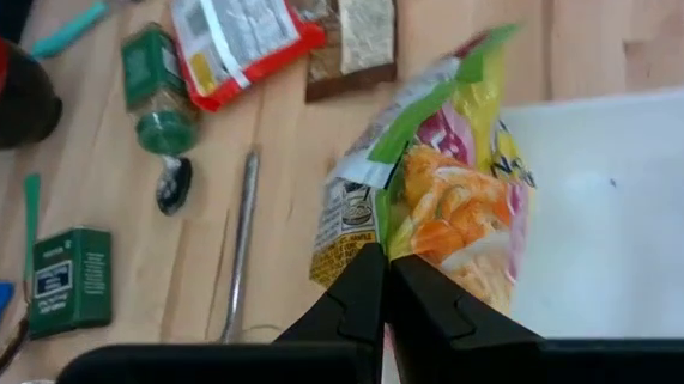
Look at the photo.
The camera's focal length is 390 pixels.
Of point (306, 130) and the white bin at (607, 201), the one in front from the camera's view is the white bin at (607, 201).
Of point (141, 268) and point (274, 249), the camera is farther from point (141, 268).
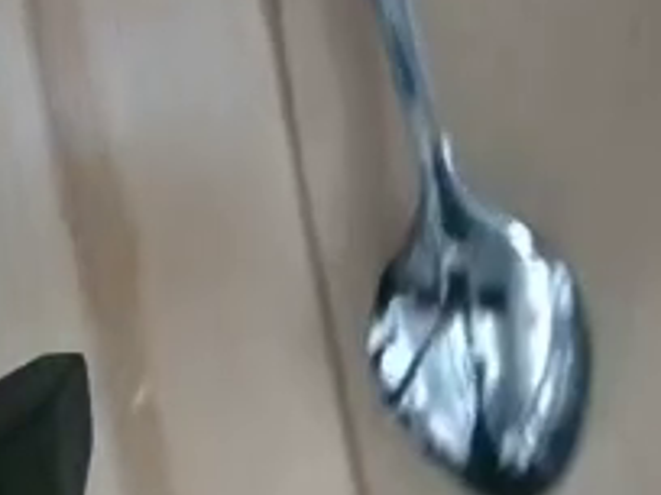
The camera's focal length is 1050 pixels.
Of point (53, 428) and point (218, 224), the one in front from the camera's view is point (53, 428).
